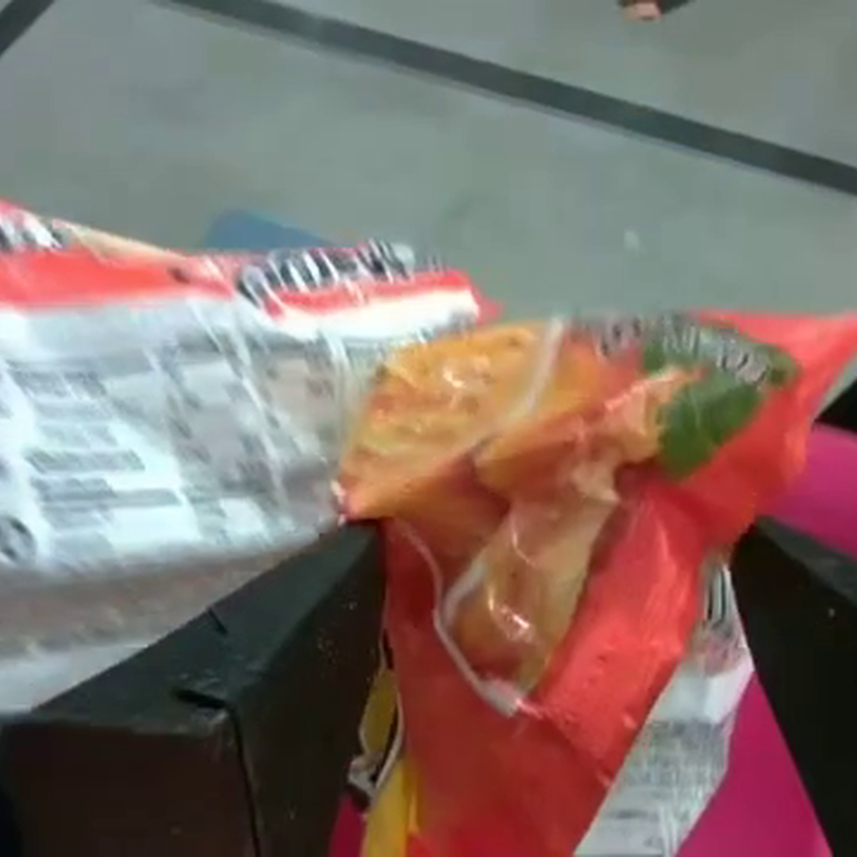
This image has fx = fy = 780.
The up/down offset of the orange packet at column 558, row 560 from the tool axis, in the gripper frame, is 0.5 cm up.
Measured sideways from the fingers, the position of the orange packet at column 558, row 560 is 0.3 cm left.
